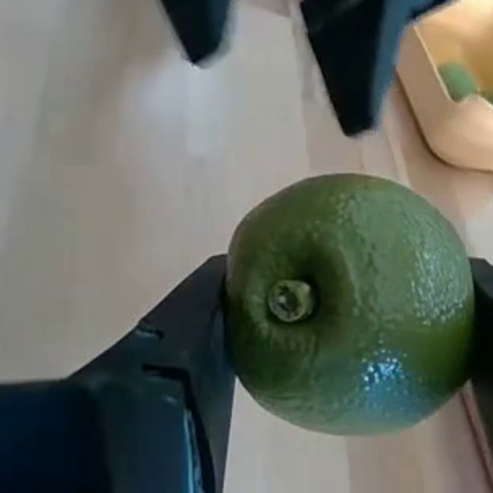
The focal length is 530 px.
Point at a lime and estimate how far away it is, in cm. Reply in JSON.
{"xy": [349, 326], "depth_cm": 7.9}
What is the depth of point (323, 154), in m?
0.416
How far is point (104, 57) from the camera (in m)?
0.373
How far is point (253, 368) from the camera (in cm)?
8.5
